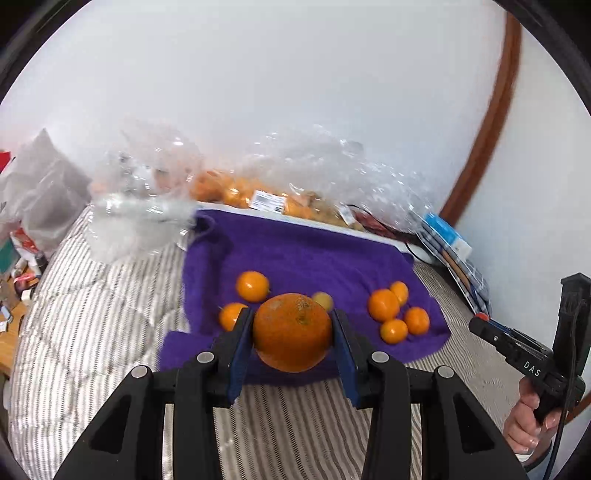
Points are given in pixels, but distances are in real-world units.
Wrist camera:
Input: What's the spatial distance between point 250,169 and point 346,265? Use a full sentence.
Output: The distance of point 250,169 from point 346,265 is about 0.246 metres.
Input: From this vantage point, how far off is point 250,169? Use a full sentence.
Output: From the lens, point 250,169 is about 0.400 metres away.
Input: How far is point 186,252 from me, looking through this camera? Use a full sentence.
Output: The camera is separated from point 186,252 by 0.222 metres.
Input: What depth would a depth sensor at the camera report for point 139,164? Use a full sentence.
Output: Point 139,164 lies at roughly 0.214 metres from the camera.
